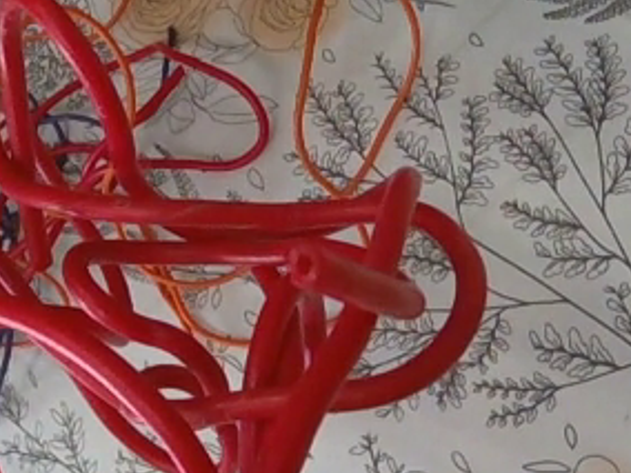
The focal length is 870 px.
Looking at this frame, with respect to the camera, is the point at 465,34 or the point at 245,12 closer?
the point at 465,34

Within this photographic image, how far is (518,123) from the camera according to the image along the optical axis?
0.20 meters

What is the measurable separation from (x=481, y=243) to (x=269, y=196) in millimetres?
56

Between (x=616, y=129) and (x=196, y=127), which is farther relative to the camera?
(x=196, y=127)

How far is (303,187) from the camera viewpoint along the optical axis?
0.731 feet

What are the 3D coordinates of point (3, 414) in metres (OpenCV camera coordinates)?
(-0.091, 0.052, 0.246)

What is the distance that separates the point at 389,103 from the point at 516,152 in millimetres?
34

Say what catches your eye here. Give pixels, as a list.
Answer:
- red cable [174,274]

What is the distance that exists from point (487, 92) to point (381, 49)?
3.0 cm

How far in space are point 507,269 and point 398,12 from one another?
0.07 m

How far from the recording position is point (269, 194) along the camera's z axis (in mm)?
226

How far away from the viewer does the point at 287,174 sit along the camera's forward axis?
22.5cm

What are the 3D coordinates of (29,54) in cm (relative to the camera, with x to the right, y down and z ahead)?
(-9.1, -5.8, 26.8)

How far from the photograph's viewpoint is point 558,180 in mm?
199

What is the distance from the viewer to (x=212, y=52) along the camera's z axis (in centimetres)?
24.1

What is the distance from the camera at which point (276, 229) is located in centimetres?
9.4

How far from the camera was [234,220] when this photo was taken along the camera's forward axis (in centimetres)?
9.4
